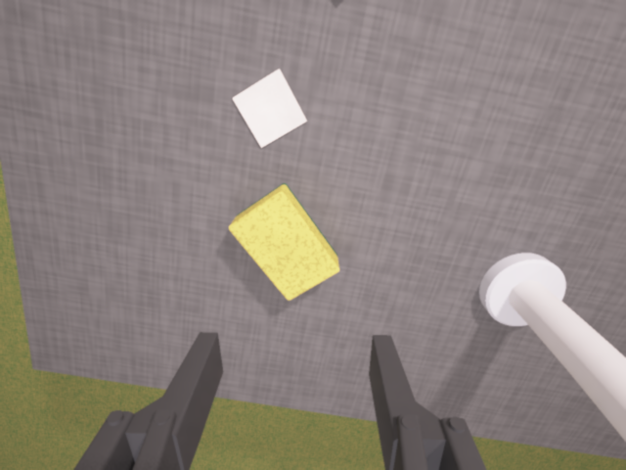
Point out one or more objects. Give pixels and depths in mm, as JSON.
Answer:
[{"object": "sponge", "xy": [286, 242], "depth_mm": 348}, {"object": "tile", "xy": [270, 108], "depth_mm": 332}]

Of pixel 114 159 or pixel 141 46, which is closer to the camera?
pixel 141 46

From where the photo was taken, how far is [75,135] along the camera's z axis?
346mm

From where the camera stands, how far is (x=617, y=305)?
417mm

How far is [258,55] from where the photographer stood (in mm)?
317

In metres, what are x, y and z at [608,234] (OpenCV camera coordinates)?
(0.334, -0.001, 0.381)

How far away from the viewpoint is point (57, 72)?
32.4 centimetres

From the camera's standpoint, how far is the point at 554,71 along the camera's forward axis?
1.048ft

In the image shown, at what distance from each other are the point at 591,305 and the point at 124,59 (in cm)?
58.8

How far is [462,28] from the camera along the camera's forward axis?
1.007 ft

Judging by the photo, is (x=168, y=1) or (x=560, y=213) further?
(x=560, y=213)

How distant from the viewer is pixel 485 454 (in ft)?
5.291

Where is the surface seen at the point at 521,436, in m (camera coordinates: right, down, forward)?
(0.312, 0.301, 0.505)

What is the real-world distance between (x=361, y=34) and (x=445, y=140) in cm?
13.1

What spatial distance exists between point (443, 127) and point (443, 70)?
0.173 feet

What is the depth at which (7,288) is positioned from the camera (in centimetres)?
128.9

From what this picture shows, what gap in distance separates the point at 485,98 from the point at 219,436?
1.761 meters

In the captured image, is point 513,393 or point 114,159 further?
point 513,393
